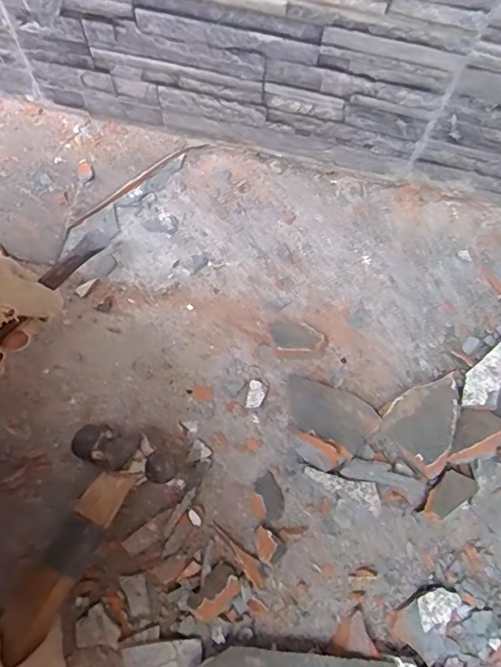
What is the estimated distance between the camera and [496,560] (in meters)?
0.479

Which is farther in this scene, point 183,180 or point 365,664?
point 183,180

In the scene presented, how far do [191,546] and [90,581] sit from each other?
0.308 feet

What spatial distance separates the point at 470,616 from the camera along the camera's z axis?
1.537 feet

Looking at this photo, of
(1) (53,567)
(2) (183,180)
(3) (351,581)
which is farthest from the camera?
(2) (183,180)

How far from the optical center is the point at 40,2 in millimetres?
458

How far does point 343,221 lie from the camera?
22.89 inches

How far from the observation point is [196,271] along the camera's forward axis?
564 mm

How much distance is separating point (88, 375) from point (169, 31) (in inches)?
12.84

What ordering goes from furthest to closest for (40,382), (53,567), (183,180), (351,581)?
(183,180) → (40,382) → (351,581) → (53,567)

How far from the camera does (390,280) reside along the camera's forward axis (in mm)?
563

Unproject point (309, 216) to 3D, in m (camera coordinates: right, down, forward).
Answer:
(0.065, -0.129, 0.584)

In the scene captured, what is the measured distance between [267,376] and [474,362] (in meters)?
0.205

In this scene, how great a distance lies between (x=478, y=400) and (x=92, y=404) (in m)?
0.372

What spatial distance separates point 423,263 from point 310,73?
0.227 meters

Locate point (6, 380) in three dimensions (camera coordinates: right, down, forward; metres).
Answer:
(-0.240, 0.047, 0.522)

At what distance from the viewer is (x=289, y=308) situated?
1.825 ft

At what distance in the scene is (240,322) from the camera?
551 millimetres

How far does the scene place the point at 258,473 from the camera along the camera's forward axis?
509mm

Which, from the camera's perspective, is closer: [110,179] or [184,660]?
[184,660]

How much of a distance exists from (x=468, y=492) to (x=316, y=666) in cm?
19.9

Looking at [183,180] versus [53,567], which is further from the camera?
[183,180]

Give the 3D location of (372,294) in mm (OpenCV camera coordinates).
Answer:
(129, -42, 559)
